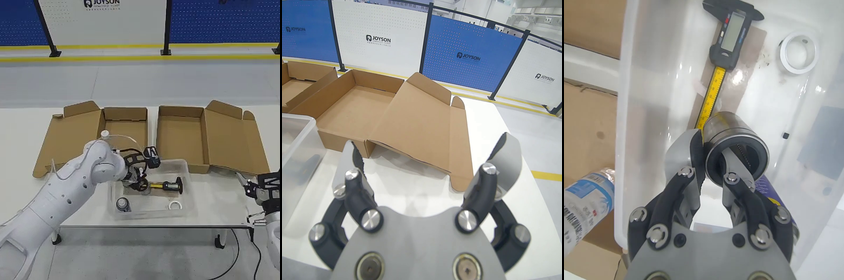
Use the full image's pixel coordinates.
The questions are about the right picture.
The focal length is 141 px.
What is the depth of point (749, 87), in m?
0.185
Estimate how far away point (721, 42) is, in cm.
15.8
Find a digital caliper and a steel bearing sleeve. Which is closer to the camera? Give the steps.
Digital caliper: pixel (726, 45), depth: about 15.8 cm
Steel bearing sleeve: pixel (735, 141), depth: about 11.7 cm
Depths: 11.7 < 15.8
Closer to the camera: steel bearing sleeve
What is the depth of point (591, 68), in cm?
18.9
